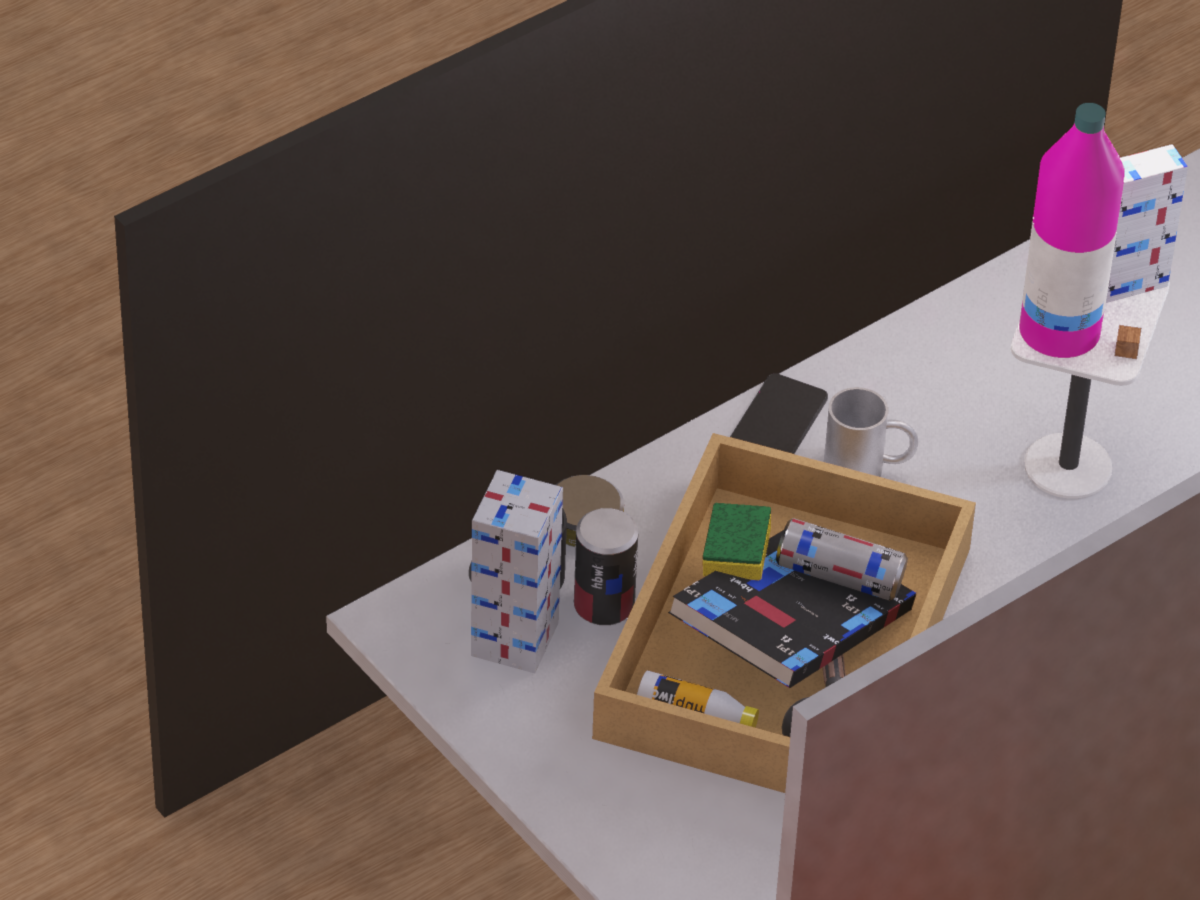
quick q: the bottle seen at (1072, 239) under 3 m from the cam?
nope
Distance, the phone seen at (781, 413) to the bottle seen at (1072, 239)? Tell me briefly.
Around 0.51 m.
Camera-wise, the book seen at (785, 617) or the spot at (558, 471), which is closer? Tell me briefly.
Closer: the book seen at (785, 617)
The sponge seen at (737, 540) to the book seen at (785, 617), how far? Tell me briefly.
~0.11 m
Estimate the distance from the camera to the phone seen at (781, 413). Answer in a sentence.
That's 5.02 m.
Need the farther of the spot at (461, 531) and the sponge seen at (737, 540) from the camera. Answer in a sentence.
The spot at (461, 531) is farther.
